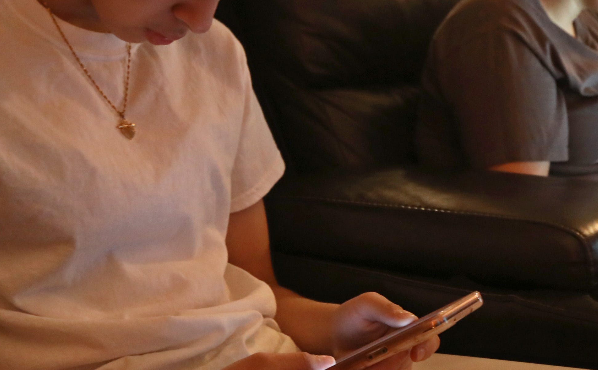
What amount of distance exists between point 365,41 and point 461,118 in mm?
244

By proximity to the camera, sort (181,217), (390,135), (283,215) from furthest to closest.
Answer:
(390,135) → (283,215) → (181,217)

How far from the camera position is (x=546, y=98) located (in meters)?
1.39

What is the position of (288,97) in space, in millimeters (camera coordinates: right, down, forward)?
(-15, -135, 1548)

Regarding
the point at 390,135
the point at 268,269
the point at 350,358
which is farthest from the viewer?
the point at 390,135

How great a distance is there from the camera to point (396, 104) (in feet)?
5.27

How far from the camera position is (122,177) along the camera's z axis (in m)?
0.88

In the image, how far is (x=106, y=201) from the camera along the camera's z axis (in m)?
0.87

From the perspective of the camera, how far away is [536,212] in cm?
110

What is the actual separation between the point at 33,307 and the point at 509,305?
1.62 feet

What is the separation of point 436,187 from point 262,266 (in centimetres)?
26

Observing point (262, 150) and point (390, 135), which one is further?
point (390, 135)

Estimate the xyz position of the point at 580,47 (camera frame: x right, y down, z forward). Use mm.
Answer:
(438, -213, 1503)

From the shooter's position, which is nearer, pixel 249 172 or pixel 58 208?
pixel 58 208

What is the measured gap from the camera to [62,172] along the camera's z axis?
846 millimetres

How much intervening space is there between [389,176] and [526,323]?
1.11ft

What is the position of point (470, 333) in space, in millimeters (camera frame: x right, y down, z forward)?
(192, 165, 1108)

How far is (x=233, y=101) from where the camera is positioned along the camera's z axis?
1046 mm

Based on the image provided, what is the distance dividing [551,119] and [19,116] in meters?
0.81

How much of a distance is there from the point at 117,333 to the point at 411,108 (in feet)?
2.81

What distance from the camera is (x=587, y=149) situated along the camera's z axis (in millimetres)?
1508

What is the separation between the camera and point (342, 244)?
4.11ft

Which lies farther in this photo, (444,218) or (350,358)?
(444,218)
